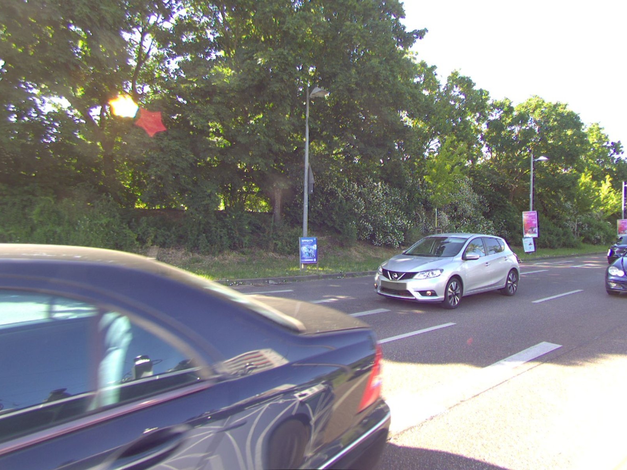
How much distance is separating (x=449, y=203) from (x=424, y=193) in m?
2.11

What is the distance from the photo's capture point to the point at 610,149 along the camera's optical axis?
46.3 metres

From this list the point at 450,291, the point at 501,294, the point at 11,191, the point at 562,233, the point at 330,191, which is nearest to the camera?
the point at 450,291

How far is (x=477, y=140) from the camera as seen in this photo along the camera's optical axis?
29834mm

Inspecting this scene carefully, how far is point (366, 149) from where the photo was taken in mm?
14957

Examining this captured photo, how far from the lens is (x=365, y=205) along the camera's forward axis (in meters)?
20.8

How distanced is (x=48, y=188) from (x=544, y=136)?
2941cm

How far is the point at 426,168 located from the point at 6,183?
22.4 metres

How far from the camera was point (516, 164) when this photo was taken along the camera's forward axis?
2838cm

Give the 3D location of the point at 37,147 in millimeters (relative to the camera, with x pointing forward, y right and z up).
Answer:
(14194, -10113, 3091)

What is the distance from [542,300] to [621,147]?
52.8m

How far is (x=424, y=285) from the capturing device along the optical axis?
7732mm

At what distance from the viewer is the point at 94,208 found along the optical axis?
13.3 meters

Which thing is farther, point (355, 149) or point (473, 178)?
point (473, 178)

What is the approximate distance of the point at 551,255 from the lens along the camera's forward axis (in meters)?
24.4

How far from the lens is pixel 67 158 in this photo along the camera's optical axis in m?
14.7

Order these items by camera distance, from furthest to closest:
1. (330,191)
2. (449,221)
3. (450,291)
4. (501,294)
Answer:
(449,221) → (330,191) → (501,294) → (450,291)

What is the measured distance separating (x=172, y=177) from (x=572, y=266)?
17.0m

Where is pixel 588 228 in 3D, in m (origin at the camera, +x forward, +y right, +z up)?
(40.05, 28.28, 0.64)

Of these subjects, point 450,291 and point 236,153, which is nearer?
point 450,291

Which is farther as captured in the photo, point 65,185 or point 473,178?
point 473,178

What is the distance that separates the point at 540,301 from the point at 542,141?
25.8m

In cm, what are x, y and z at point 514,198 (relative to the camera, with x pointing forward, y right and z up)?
(3057, 1580, 278)
